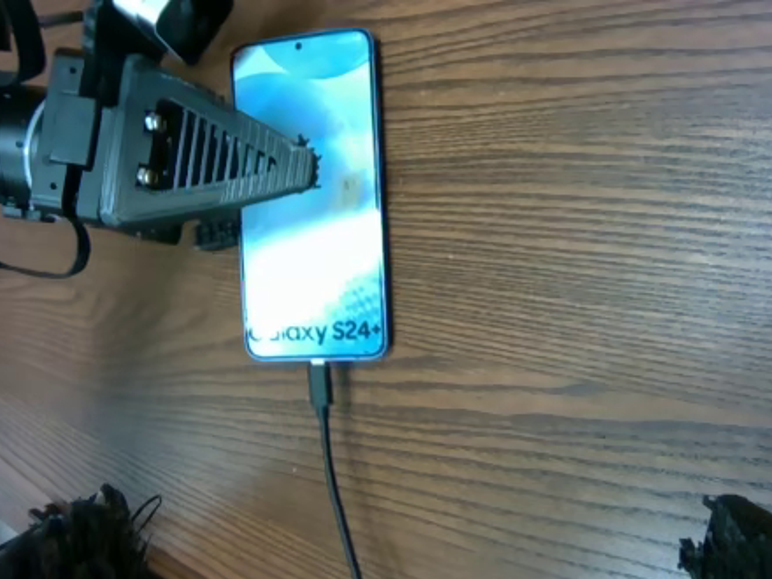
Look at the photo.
left or right of the jaws: the phone
[A] left
[B] right
Answer:
A
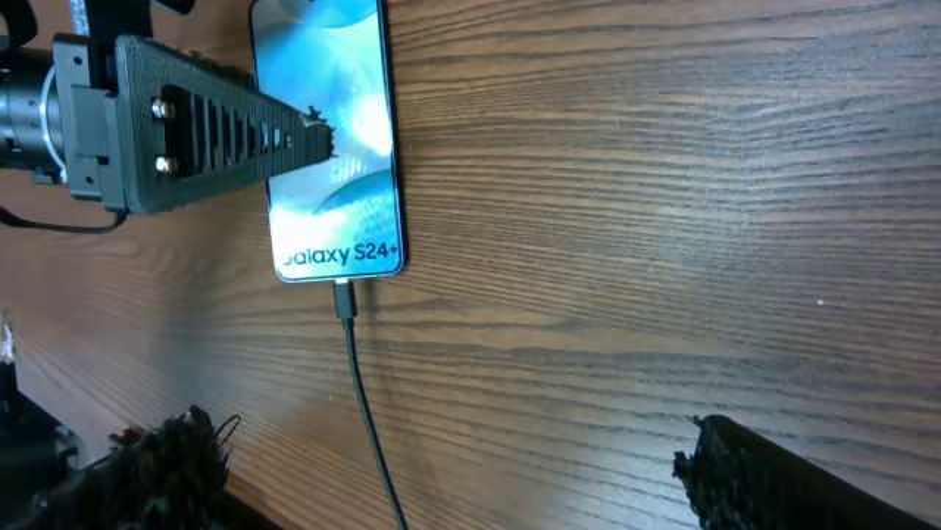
left or right of the jaws: the phone
[A] right
[B] left
Answer:
B
